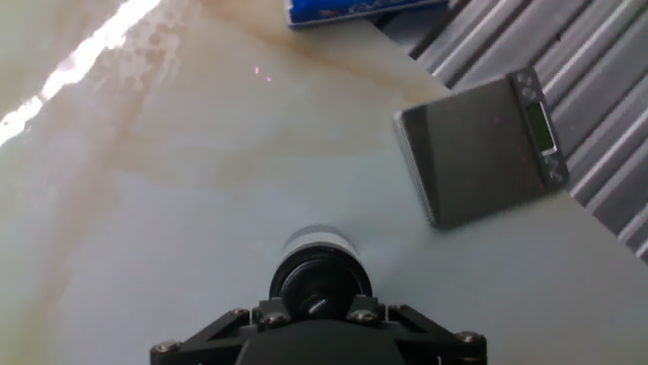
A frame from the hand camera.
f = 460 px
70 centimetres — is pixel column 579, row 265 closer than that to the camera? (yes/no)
yes
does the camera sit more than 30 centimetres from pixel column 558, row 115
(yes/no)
yes
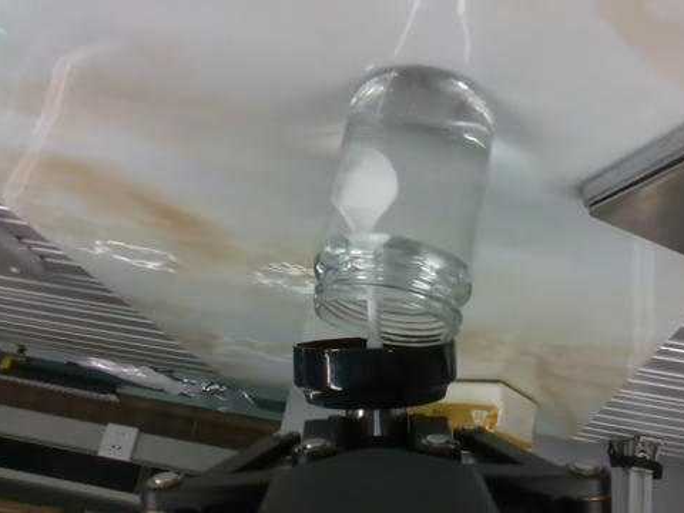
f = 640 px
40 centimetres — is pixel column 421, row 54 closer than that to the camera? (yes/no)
yes
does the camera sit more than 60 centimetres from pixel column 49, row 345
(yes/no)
yes
